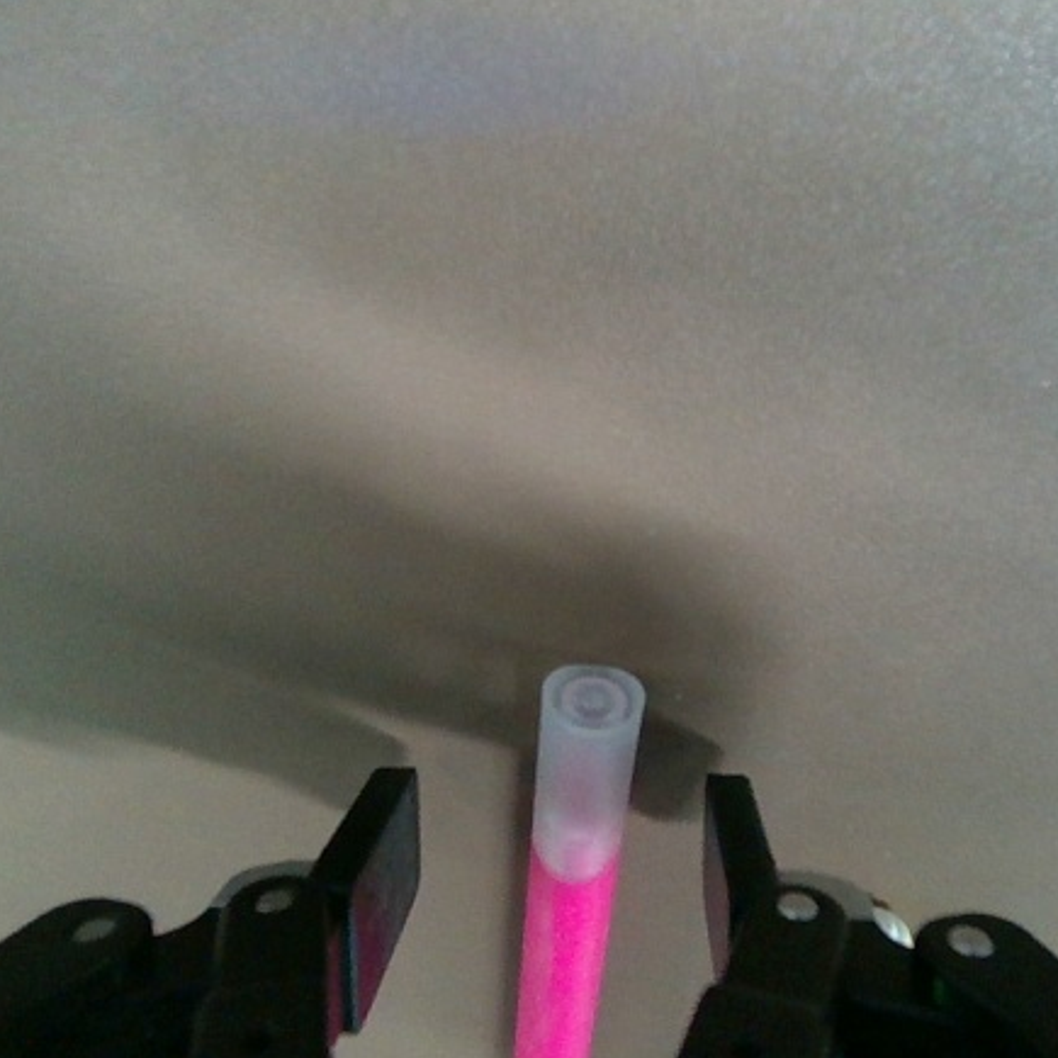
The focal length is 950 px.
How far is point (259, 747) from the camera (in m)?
0.158
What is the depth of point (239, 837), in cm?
17.0
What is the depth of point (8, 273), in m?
0.114
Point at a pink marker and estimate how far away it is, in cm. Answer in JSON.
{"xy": [592, 706], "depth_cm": 14.4}
